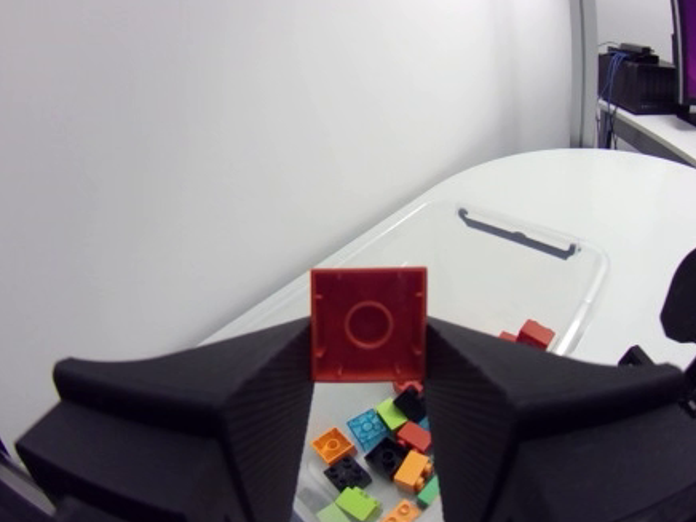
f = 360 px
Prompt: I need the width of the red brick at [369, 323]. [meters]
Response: 0.031 m.

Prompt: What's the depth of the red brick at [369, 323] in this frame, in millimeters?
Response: 95 mm.

